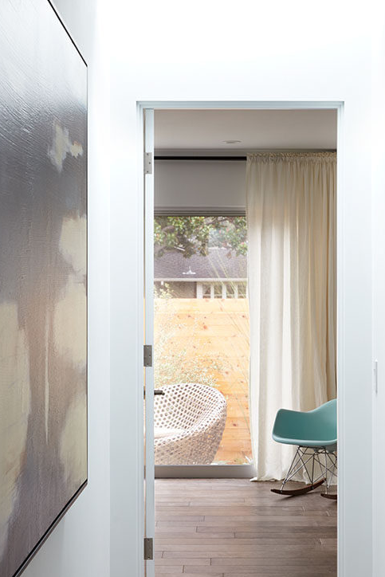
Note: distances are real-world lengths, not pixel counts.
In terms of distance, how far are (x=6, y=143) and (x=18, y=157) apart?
10cm

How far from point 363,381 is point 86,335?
1.26m

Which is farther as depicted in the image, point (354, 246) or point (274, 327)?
point (274, 327)

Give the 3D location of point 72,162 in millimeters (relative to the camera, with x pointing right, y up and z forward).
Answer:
(-341, 359, 2189)

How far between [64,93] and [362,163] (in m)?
1.48

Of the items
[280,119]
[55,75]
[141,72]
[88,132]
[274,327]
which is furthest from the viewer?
[274,327]

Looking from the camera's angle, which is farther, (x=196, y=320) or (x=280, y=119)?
(x=196, y=320)

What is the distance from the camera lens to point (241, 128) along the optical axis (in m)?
5.42

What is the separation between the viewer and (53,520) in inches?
76.1

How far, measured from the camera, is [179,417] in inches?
252

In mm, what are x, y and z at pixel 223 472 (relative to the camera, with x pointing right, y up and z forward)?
(255, -1499, 6180)

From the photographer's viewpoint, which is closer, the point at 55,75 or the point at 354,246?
the point at 55,75

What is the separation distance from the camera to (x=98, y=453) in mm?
2862

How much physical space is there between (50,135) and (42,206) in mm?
199

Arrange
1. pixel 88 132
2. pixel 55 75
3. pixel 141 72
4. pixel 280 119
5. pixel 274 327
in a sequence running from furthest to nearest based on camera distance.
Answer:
pixel 274 327 > pixel 280 119 > pixel 141 72 > pixel 88 132 > pixel 55 75

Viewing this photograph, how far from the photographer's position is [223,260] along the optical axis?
6.42 metres

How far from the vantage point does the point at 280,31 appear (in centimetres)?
308

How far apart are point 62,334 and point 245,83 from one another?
5.00ft

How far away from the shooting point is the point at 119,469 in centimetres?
315

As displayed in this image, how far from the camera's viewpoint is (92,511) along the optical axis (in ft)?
8.97

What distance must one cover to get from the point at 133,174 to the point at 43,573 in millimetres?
1702

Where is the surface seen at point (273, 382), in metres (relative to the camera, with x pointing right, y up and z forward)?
(0.65, -0.75, 6.07)

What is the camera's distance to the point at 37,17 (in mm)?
1720
